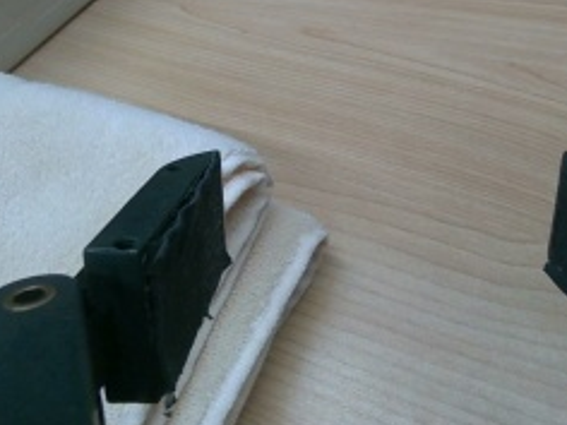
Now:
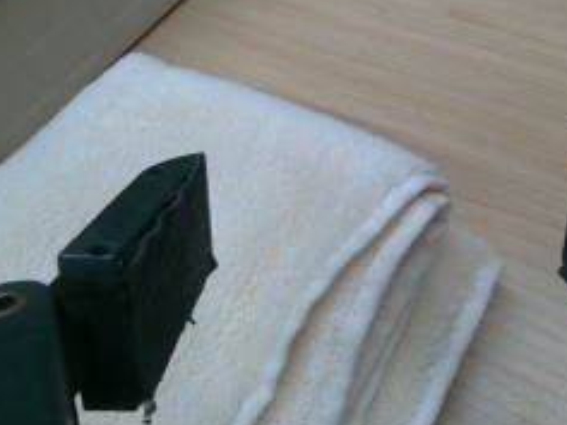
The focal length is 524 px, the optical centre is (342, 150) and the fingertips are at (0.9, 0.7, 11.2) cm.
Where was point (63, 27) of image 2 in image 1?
out of view
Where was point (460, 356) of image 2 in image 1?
[280, 309]
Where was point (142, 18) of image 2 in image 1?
[16, 46]
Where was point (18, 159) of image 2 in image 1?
out of view
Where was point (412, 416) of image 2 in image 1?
[234, 362]
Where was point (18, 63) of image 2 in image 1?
out of view
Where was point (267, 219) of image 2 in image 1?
[106, 204]
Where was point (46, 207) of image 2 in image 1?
out of view
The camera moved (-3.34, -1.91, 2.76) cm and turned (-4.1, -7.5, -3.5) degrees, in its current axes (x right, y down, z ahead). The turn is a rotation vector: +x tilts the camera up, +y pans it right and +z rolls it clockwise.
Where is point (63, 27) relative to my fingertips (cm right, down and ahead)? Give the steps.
In image 1: out of view, so can't triangulate
Depth by eye: about 25.8 cm
Right of the camera = (x - centre x) * depth / focal length = (63 - 342) * 25.8 / 524 = -13.7 cm
Down from the camera = (y - centre y) * depth / focal length = (27 - 150) * 25.8 / 524 = -6.1 cm
From the fingertips = (right, down, depth) - fingertips = (-13.7, -6.1, 25.8) - (0.9, 0.7, 11.2) = (-14.6, -6.8, 14.6) cm
Would closing now pinch that exact spot? no
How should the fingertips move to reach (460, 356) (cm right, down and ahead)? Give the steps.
In image 1: (280, 309)
Lens distortion: small
Without the rotation = (280, 309) rotated by (4.1, 7.5, 3.5) degrees = (341, 266)
Shift in x = 341 - 460 = -119 px
Pixels from centre = 341 - 342 = -1 px
Depth = (focal length * move right - pixels from centre * move ahead) / shift = (524 * (-3.34) - (-1) * 2.76) / (-119) = (-1750.16 - (-2.76)) / (-119) = -1747.4 / (-119) = 14.7 cm
Right of the camera = (x - centre x) * depth / focal length = (460 - 342) * 14.7 / 524 = 3.3 cm
Down from the camera = (y - centre y) * depth / focal length = (356 - 150) * 14.7 / 524 = 5.8 cm
From the fingertips = (right, down, depth) - fingertips = (3.3, 5.8, 14.7) - (0.9, 0.7, 11.2) = (2.4, 5.1, 3.5) cm
Would closing now pinch that exact spot? no
